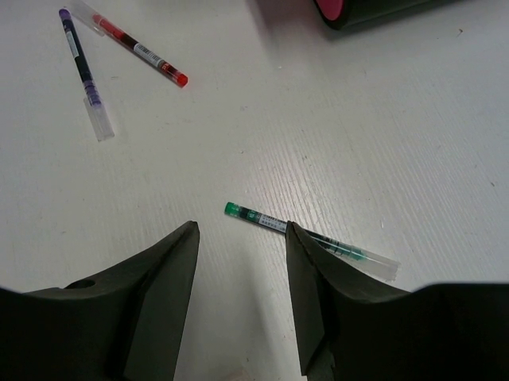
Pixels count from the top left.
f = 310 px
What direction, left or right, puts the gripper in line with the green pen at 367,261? Right.
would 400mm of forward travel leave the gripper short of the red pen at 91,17 Nope
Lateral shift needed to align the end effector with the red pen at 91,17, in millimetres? My estimate is 155mm left.
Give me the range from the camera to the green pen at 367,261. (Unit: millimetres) Close to 241mm.
